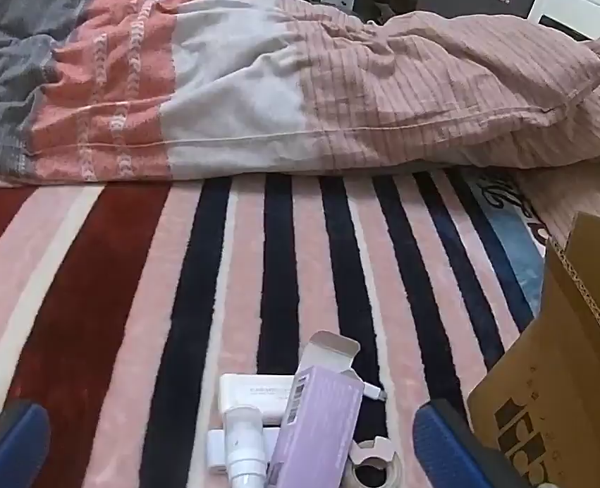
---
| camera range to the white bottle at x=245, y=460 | 21.9 cm |
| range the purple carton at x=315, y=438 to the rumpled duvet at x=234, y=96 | 35.8 cm |
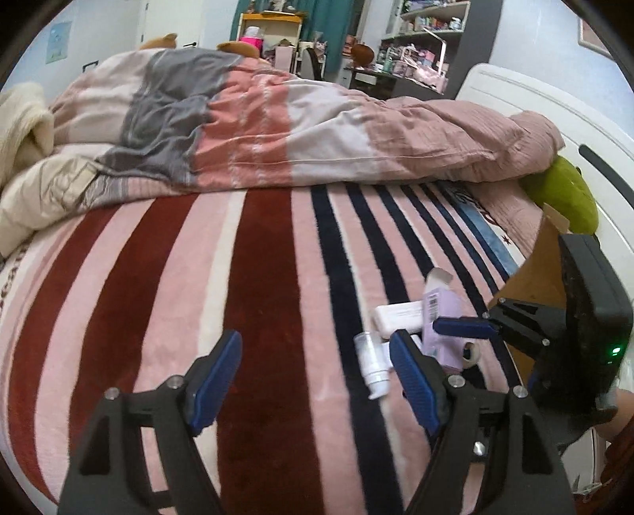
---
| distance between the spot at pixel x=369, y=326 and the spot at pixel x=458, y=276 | 18.7 cm |
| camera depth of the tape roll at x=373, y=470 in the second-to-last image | 26.0 cm |
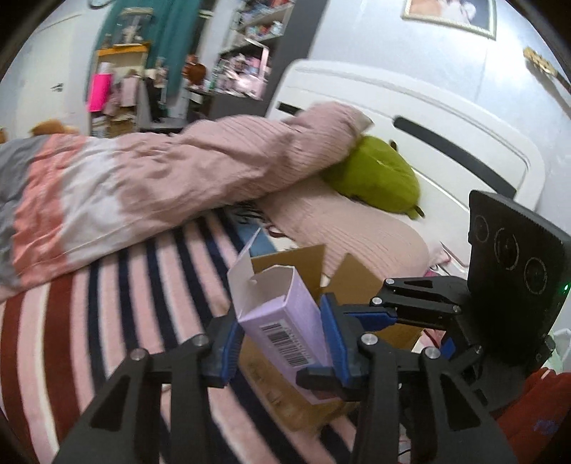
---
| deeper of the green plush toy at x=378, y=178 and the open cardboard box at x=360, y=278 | The green plush toy |
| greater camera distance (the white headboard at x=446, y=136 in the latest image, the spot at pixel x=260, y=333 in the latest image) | The white headboard at x=446, y=136 in the latest image |
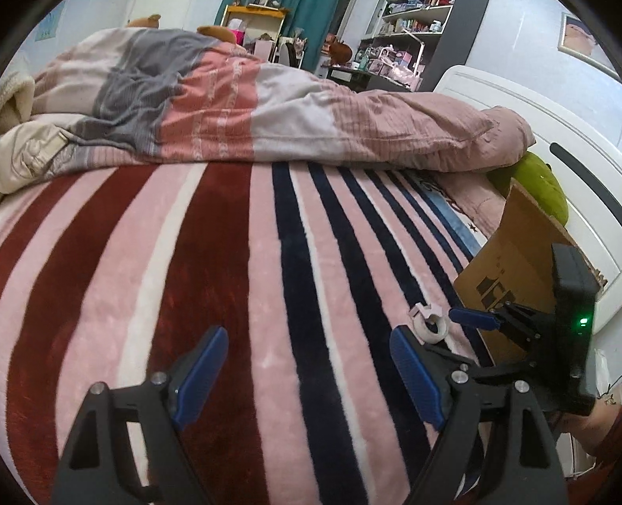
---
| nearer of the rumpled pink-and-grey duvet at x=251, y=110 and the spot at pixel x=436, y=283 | The spot at pixel x=436, y=283 |
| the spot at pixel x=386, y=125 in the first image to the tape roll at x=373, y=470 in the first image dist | 35.9 cm |
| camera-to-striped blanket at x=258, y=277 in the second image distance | 25.2 cm |
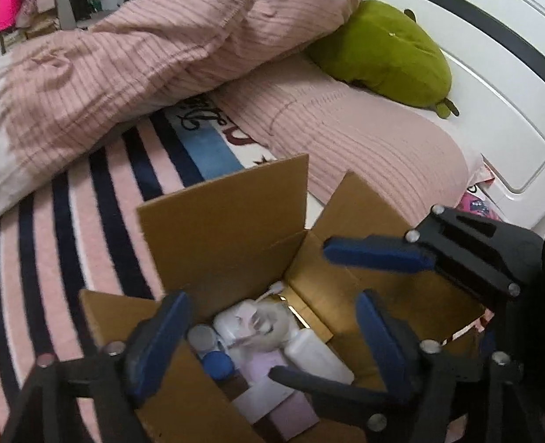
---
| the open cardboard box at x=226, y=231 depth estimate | 17.6 cm |
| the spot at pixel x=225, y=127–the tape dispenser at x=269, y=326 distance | 36.2 cm |
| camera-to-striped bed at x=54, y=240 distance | 26.6 cm |
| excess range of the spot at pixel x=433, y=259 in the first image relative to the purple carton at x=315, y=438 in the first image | 21.7 cm |
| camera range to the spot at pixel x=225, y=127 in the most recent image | 46.2 cm |
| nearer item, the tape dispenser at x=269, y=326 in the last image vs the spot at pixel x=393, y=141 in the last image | The tape dispenser at x=269, y=326 in the last image |
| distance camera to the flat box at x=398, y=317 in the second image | 23.3 cm |
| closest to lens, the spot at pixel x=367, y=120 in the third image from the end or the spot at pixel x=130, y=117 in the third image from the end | The spot at pixel x=367, y=120 in the third image from the end |
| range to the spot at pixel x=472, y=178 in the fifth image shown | 45.1 cm |
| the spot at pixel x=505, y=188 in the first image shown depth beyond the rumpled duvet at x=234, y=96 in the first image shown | 17.4 cm |
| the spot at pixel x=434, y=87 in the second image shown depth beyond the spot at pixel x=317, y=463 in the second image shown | 92.7 cm |
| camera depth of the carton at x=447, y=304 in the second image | 22.1 cm |
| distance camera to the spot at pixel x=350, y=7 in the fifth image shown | 39.5 cm |
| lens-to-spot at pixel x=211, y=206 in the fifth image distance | 15.9 cm |
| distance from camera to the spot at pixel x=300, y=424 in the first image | 23.9 cm |
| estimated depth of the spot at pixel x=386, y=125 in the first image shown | 47.4 cm |
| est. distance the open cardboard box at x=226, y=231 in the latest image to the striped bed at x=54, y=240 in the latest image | 27.0 cm |
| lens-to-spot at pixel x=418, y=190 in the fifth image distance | 33.1 cm |
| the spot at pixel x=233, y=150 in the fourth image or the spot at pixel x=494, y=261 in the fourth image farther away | The spot at pixel x=233, y=150 in the fourth image |
